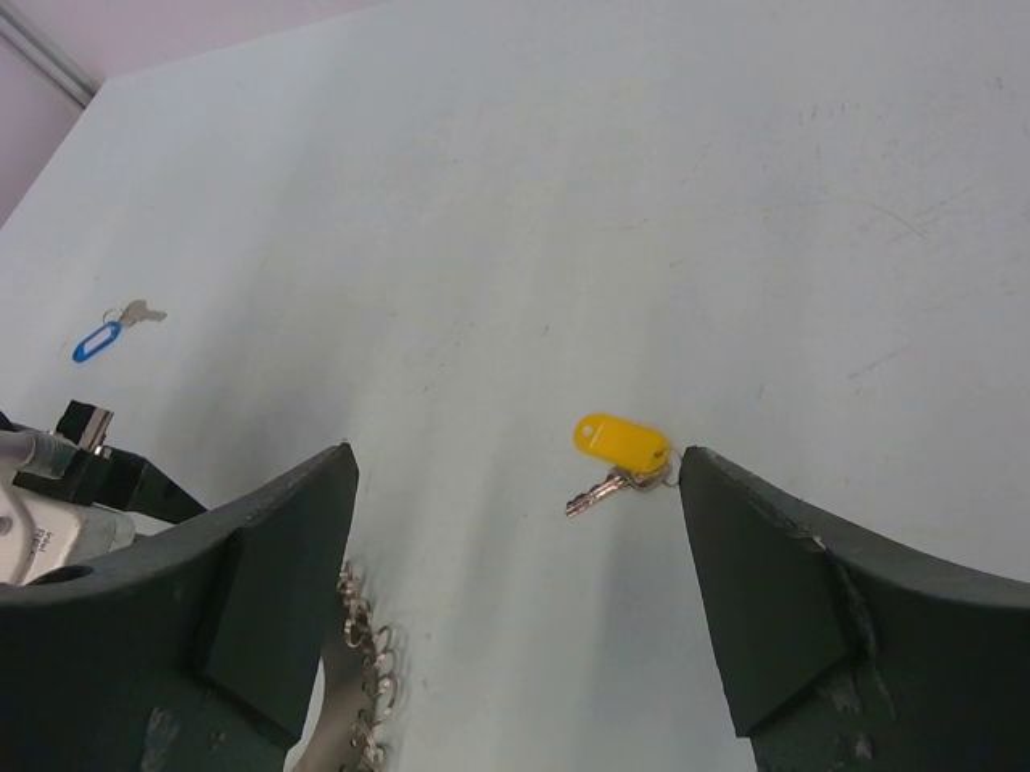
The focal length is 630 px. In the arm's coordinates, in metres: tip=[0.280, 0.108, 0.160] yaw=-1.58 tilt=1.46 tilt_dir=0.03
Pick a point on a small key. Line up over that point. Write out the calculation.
Small key: at (617, 481)
Going straight down, the gripper lands at: (650, 602)
Offset right in the image ≈ -0.009 m
Offset up in the image ≈ 0.055 m
Image right, in the arm's axes = (cos(yaw), sin(yaw)) = (cos(-1.58), sin(-1.58)) = (-0.009, -1.000)
Image up, in the arm's axes = (-sin(yaw), cos(yaw)) = (1.000, -0.009)
Move = offset right × image right + offset up × image up = -0.009 × (-0.009, -1.000) + 0.055 × (1.000, -0.009) = (0.055, 0.009) m
Goal = tip + move = (0.280, 0.108) + (0.055, 0.009) = (0.335, 0.117) m
Length of the move = √(0.055² + 0.009²) = 0.056 m
Lined up already (within 0.02 m)? 0.056 ≥ 0.02, so no
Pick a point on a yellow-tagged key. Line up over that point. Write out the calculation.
Yellow-tagged key: at (638, 449)
Going straight down, the gripper lands at: (650, 602)
Offset right in the image ≈ 0.003 m
Offset up in the image ≈ 0.068 m
Image right, in the arm's axes = (cos(yaw), sin(yaw)) = (cos(-1.58), sin(-1.58)) = (-0.009, -1.000)
Image up, in the arm's axes = (-sin(yaw), cos(yaw)) = (1.000, -0.009)
Move = offset right × image right + offset up × image up = 0.003 × (-0.009, -1.000) + 0.068 × (1.000, -0.009) = (0.068, -0.004) m
Goal = tip + move = (0.280, 0.108) + (0.068, -0.004) = (0.348, 0.104) m
Length of the move = √(0.068² + (-0.004)²) = 0.068 m
Lined up already (within 0.02 m)? 0.068 ≥ 0.02, so no
